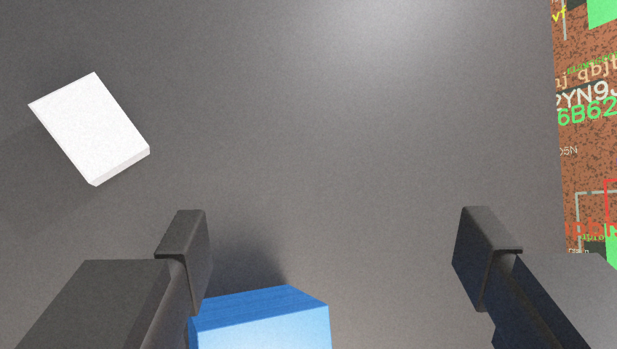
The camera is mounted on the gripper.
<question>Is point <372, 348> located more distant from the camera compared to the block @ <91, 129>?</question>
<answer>Yes</answer>
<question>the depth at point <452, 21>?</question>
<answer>Approx. 298 mm</answer>
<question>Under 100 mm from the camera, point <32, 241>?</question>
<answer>No</answer>
